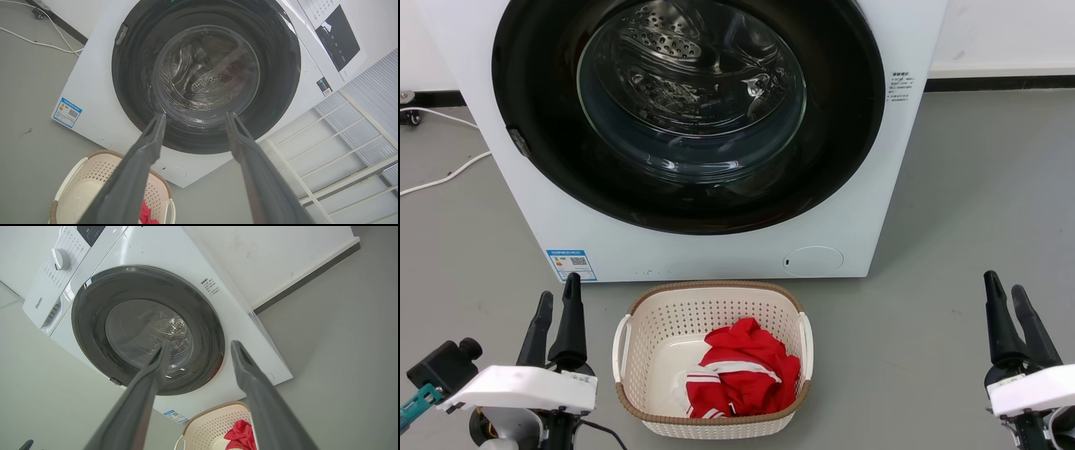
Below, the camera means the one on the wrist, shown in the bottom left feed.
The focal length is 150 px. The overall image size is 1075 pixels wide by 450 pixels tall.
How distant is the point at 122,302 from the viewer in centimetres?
43.9

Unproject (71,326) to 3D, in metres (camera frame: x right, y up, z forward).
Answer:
(-0.424, 0.036, 0.507)

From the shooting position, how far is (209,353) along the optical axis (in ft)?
1.610

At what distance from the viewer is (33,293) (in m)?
0.469

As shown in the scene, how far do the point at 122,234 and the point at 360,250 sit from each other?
1.190 m

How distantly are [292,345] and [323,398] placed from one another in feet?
0.916

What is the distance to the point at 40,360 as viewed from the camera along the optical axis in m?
1.053

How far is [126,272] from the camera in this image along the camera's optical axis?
1.189 feet

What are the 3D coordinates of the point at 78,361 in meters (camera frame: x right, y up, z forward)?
(-0.956, -0.202, 1.209)

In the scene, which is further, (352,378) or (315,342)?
(315,342)

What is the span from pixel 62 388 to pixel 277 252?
67.38 inches

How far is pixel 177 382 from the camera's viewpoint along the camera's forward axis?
23.31 inches

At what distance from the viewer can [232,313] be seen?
441 millimetres

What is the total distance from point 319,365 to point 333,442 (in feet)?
0.869

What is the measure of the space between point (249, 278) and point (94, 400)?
4.753 ft

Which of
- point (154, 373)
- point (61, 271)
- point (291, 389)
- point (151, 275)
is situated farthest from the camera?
point (291, 389)

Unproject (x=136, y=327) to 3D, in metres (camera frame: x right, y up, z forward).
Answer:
(-0.215, 0.034, 0.541)

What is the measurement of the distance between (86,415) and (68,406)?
150mm

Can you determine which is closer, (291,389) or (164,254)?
(164,254)

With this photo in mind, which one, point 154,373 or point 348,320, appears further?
point 348,320

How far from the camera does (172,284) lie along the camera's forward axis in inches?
14.62

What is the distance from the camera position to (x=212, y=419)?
600 mm

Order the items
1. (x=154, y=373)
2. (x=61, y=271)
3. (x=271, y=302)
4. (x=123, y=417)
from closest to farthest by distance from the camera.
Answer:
(x=123, y=417) → (x=154, y=373) → (x=61, y=271) → (x=271, y=302)
